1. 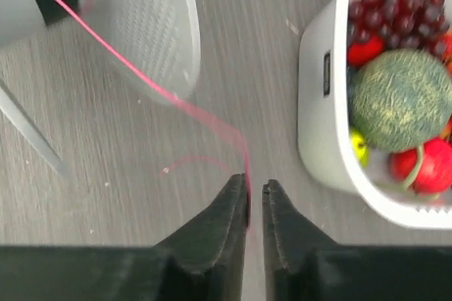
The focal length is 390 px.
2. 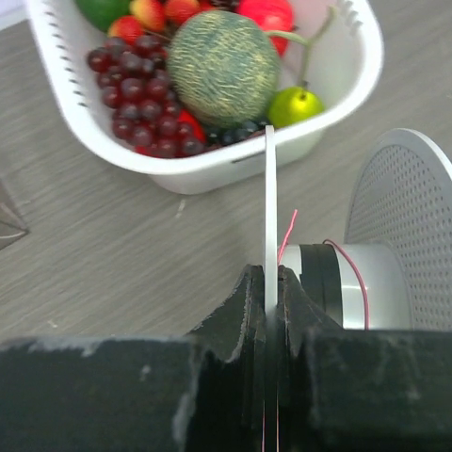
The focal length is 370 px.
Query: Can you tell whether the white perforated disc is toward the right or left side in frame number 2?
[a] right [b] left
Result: [a]
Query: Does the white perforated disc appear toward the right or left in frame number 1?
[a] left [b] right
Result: [a]
